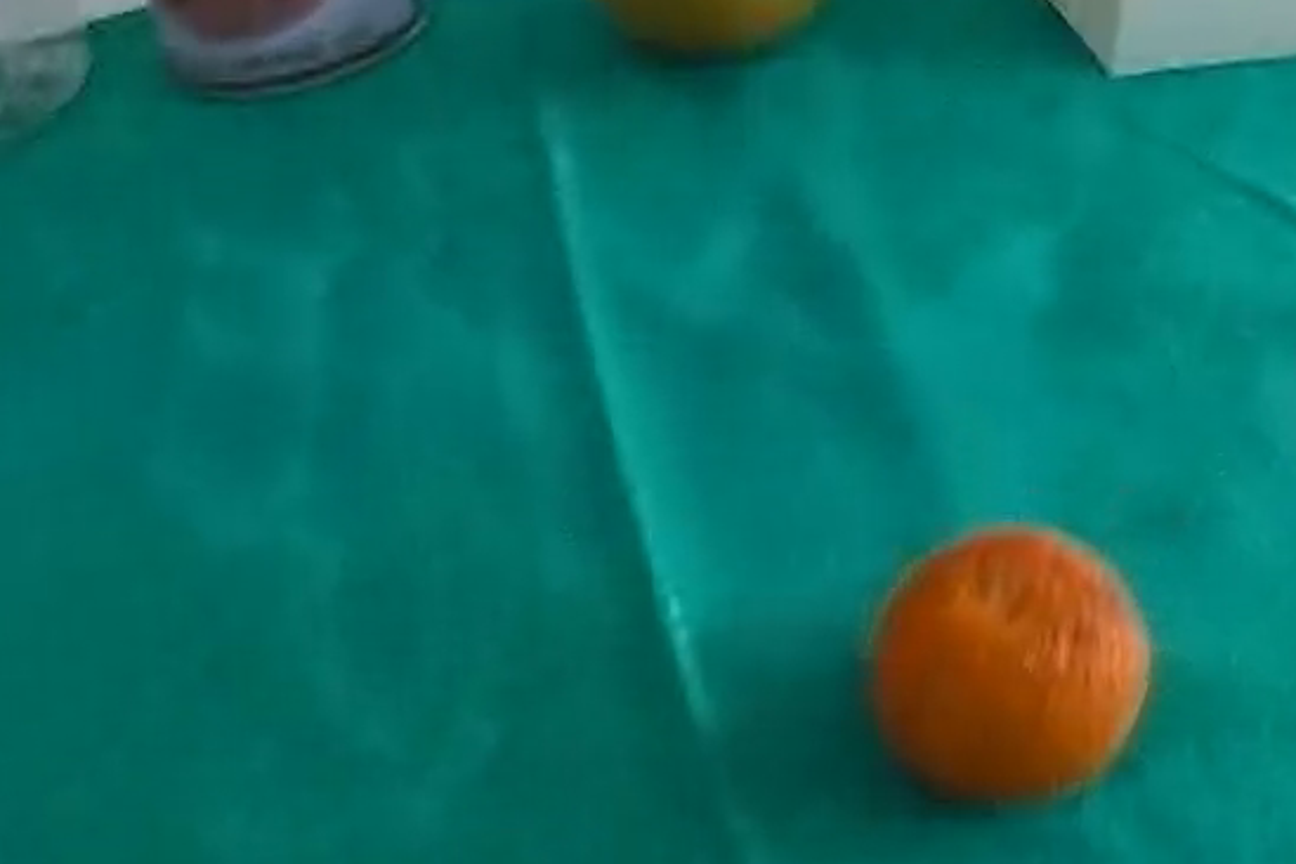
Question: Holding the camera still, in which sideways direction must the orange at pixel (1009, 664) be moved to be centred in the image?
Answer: left

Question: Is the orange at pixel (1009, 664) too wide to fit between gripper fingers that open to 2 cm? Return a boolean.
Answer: true

